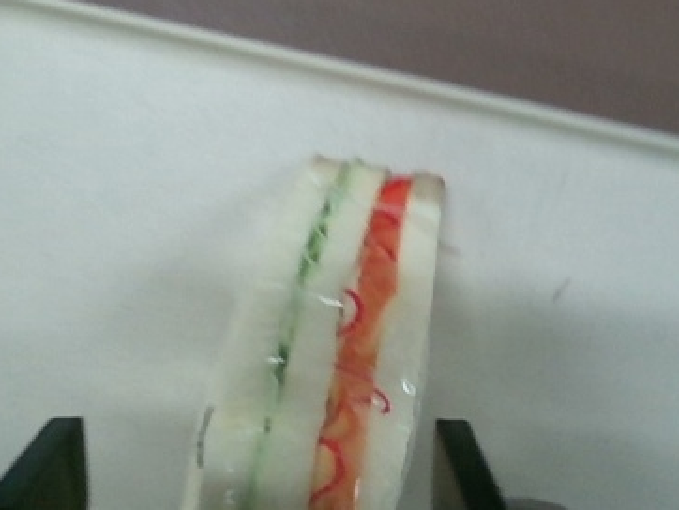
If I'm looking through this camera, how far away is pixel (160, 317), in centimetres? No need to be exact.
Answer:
25 cm
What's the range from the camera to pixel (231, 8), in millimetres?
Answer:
241 mm
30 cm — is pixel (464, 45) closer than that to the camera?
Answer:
yes
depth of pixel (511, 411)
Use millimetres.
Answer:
257 mm
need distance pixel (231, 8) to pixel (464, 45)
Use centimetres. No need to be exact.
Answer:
8 cm
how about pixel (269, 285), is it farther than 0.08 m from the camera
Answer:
yes
